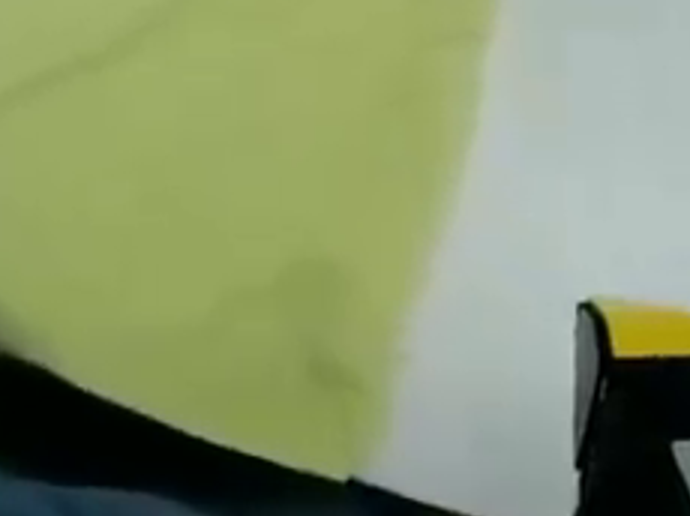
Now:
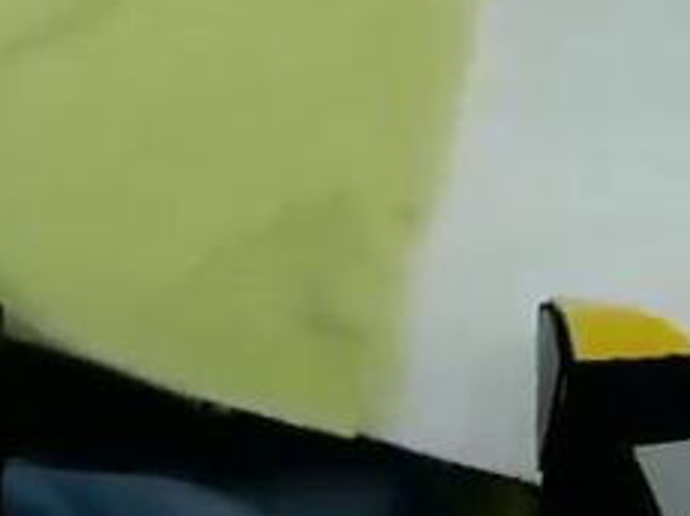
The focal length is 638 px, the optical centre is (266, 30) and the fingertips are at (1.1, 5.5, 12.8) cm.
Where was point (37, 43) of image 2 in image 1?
[50, 80]
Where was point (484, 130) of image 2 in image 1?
[486, 190]
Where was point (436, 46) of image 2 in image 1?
[442, 109]
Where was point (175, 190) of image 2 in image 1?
[185, 239]
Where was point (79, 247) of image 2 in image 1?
[91, 290]
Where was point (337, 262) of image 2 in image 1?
[339, 314]
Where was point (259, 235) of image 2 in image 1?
[265, 287]
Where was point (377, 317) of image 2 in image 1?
[374, 367]
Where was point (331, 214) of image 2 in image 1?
[334, 268]
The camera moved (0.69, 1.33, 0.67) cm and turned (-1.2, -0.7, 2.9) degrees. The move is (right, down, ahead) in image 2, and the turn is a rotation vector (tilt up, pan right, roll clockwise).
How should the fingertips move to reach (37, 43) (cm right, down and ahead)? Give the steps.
Match in image 1: (50, 80)
Lens distortion: small
Corrected for the turn = (50, 80) rotated by (1.2, 0.7, -2.9) degrees = (61, 77)
Disparity in y = 77 − 43 = 34 px
Pixels from centre = 77 − 30 = 47 px
Depth = (focal length × move down − pixels from centre × move ahead) ÷ disparity = (638 × 1.33 − 47 × 0.67) ÷ 34 = (848.54 − 31.49) ÷ 34 = 817.05 ÷ 34 = 24.0 cm
Right of the camera ≈ -9.1 cm
Down from the camera ≈ 0.5 cm
Offset = (right, down, depth) − fingertips = (-9.1, 0.5, 24.0) − (1.1, 5.5, 12.8) = (-10.2, -5.0, 11.2) cm
If I closed now, would that point be between the fingertips? no
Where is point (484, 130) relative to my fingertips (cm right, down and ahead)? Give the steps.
Match in image 1: (486, 190)
Lens distortion: too large to triangulate
Depth ≈ 15.9 cm
Right of the camera ≈ 5.7 cm
Down from the camera ≈ 2.6 cm
Offset = (right, down, depth) − fingertips = (5.7, 2.6, 15.9) − (1.1, 5.5, 12.8) = (4.6, -2.9, 3.1) cm
If I closed now, would that point be between the fingertips? no
